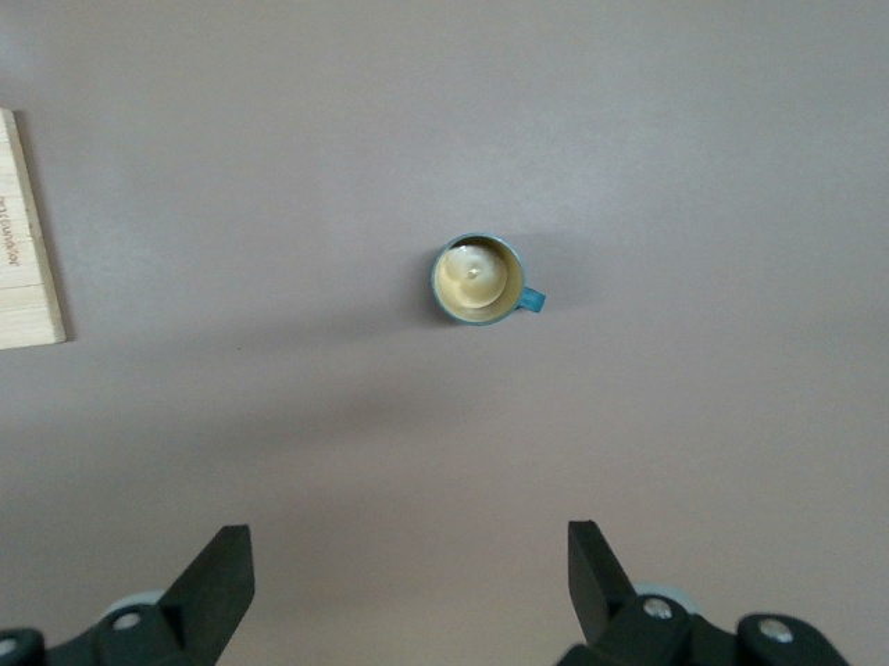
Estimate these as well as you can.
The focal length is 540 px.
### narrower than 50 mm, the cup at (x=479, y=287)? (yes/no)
no

